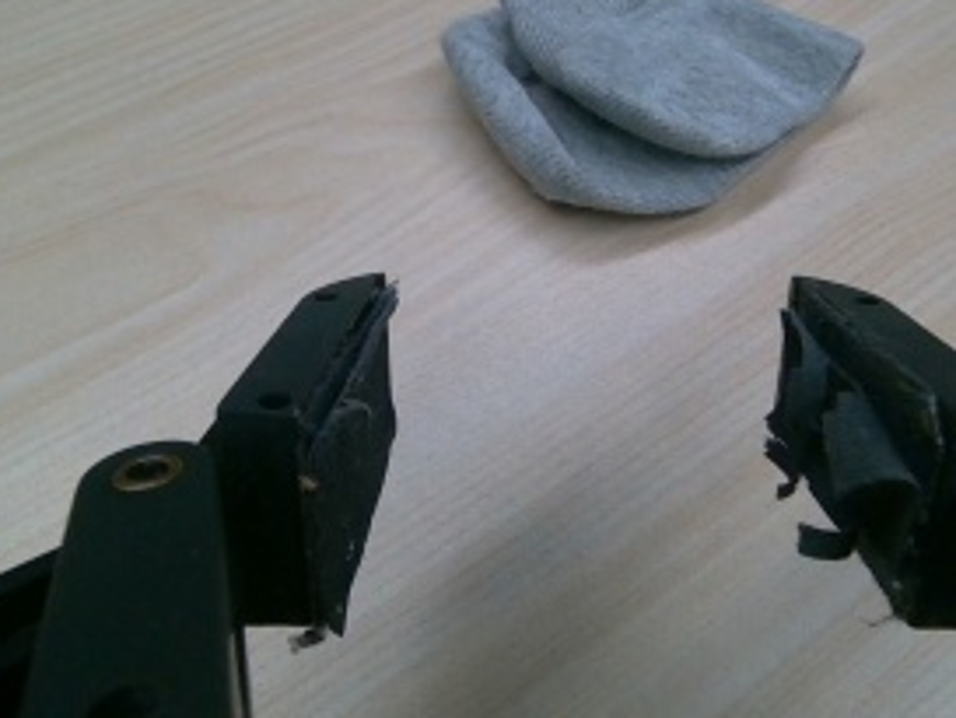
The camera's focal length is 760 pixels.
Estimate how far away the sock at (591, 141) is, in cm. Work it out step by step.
Physical size ≈ 6.5 cm
Opposite edges: (449, 65), (705, 203)
Apparent size = sqrt((705 - 449)^2 + (203 - 65)^2) = 291 px
Depth = focal length * physical size / apparent size = 760 * 6.5 / 291 = 17.0 cm
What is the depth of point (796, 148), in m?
0.180
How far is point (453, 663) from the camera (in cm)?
12.2
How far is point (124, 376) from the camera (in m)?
0.149
